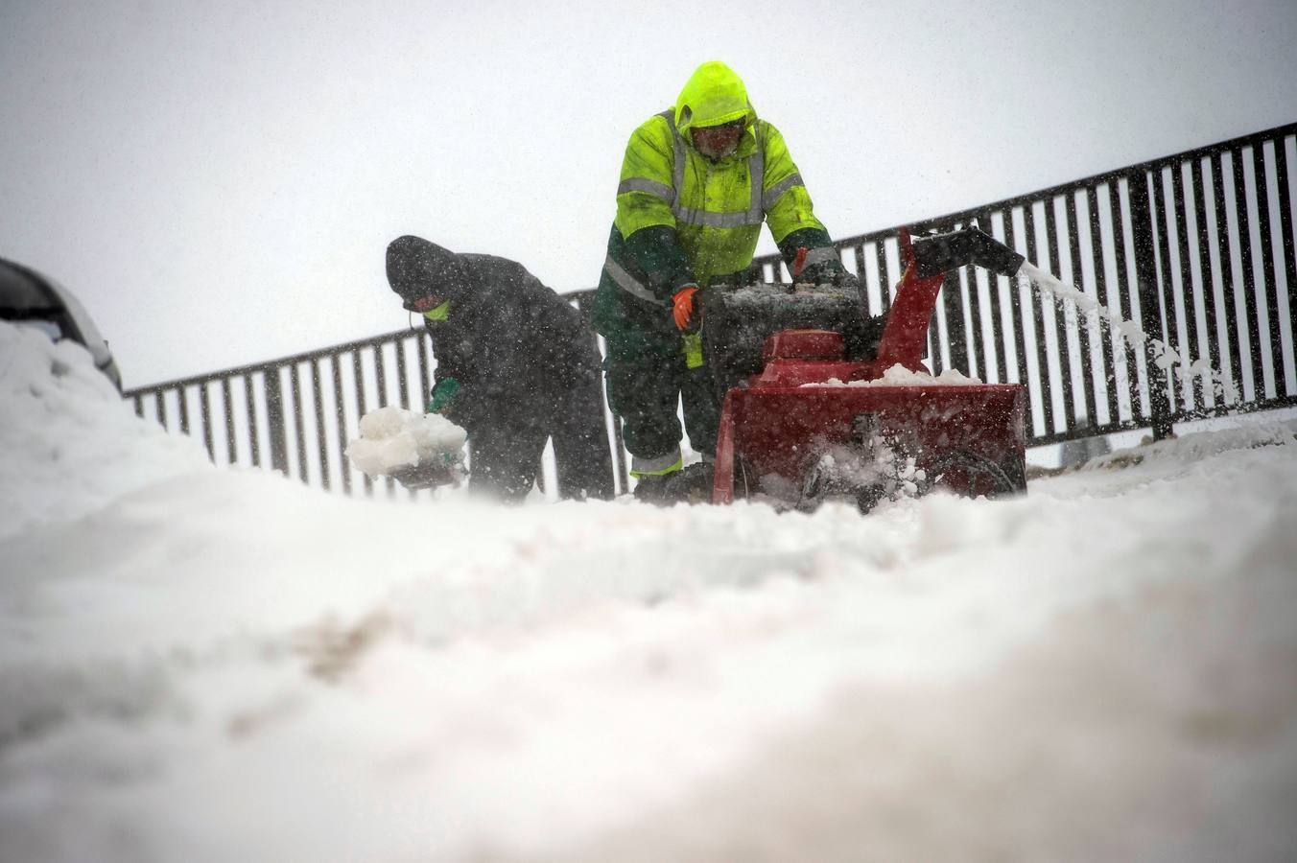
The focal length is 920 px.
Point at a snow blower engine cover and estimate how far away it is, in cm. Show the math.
Pixel: (776, 315)
Edges: (703, 335), (884, 317)
Size in the image = sqrt((884 - 703)^2 + (335 - 317)^2) = 182 px
Actual size ≈ 41.4 cm
Depth = focal length * actual size / size in the image = 920 * 41.4 / 182 = 209.3 cm
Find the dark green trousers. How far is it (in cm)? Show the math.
Pixel: (659, 395)
Edges: (615, 338), (708, 454)
Size in the image = sqrt((708 - 615)^2 + (454 - 338)^2) = 149 px
Actual size ≈ 40.7 cm
Depth = focal length * actual size / size in the image = 920 * 40.7 / 149 = 251.3 cm
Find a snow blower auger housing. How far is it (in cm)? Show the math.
Pixel: (856, 390)
Edges: (719, 387), (1025, 395)
Size in the image = sqrt((1025 - 719)^2 + (395 - 387)^2) = 306 px
Actual size ≈ 67.4 cm
Depth = focal length * actual size / size in the image = 920 * 67.4 / 306 = 202.6 cm
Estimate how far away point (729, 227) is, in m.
2.486
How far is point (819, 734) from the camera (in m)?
0.794
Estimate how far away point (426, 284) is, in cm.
274.6
